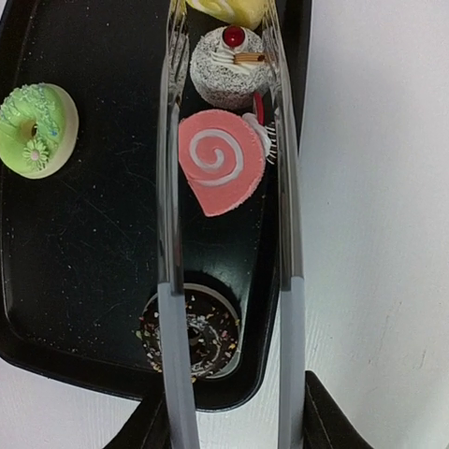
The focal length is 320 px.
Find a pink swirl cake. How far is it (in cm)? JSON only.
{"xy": [218, 173], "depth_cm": 17.8}
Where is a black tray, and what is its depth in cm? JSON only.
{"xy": [87, 243], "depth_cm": 21.9}
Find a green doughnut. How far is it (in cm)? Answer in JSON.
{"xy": [36, 129], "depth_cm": 19.4}
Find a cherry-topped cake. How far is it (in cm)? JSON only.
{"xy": [227, 65], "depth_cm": 17.2}
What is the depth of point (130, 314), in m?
0.224
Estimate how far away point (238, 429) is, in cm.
23.9
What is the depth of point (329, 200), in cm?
21.5
